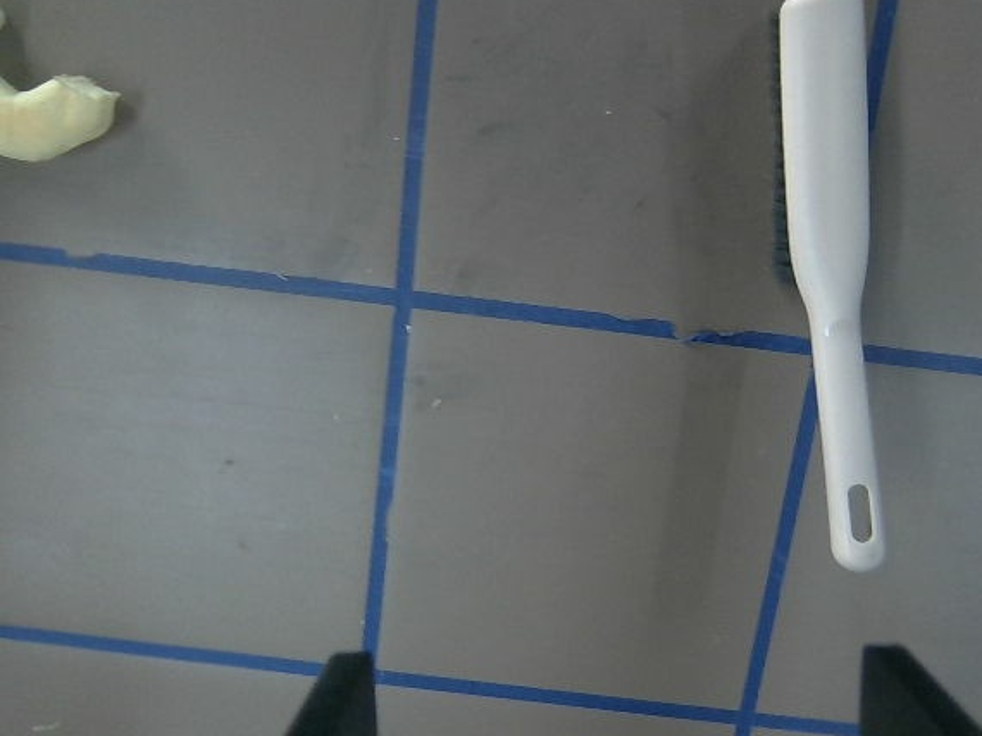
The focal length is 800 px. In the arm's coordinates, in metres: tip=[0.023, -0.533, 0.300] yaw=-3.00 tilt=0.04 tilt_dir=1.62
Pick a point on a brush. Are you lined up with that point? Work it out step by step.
Brush: at (820, 23)
Spot straight below the gripper: (582, 403)
Error right in the image ≈ 0.112 m
Error up in the image ≈ 0.186 m
Image right, in the arm's axes = (cos(yaw), sin(yaw)) = (cos(-3.00), sin(-3.00)) = (-0.990, -0.141)
Image up, in the arm's axes = (-sin(yaw), cos(yaw)) = (0.141, -0.990)
Move = error right × image right + error up × image up = 0.112 × (-0.990, -0.141) + 0.186 × (0.141, -0.990) = (-0.085, -0.200) m
Target = tip + move = (0.023, -0.533) + (-0.085, -0.200) = (-0.062, -0.733) m
Distance to move = √((-0.085)² + (-0.200)²) = 0.217 m
Lined up (within 0.02 m)? 0.217 ≥ 0.02, so no
